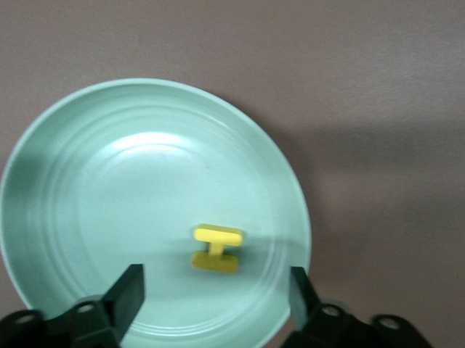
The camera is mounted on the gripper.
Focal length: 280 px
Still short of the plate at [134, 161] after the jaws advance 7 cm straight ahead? no
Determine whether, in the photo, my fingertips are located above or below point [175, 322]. above
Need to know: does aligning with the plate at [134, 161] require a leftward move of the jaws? yes
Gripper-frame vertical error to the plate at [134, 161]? 7.0 cm up
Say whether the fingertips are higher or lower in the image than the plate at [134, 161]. lower
